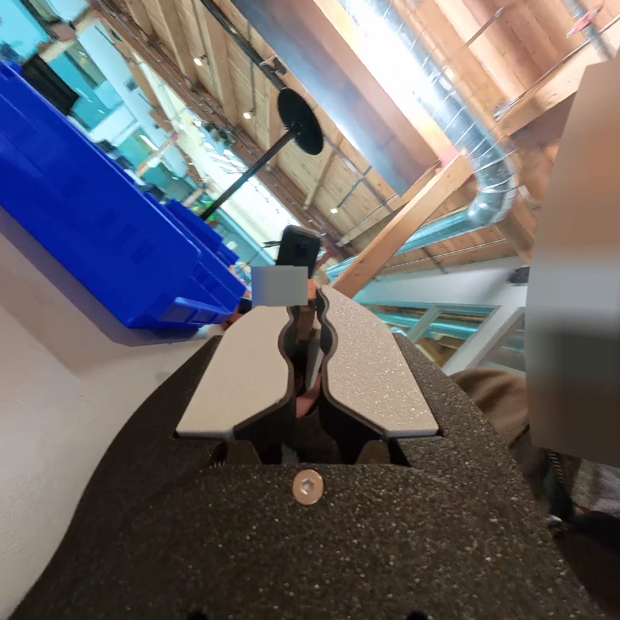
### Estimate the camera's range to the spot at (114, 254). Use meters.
Estimated at 0.248 meters.

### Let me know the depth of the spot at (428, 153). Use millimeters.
Roughly 2272 millimeters from the viewpoint.

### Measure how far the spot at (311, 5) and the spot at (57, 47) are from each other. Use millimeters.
Looks like 5407 millimeters.

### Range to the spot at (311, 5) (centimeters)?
Close to 203.7 centimeters.

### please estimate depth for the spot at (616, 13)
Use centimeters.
It's 138.3 centimeters away.

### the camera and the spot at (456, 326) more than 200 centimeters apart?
yes

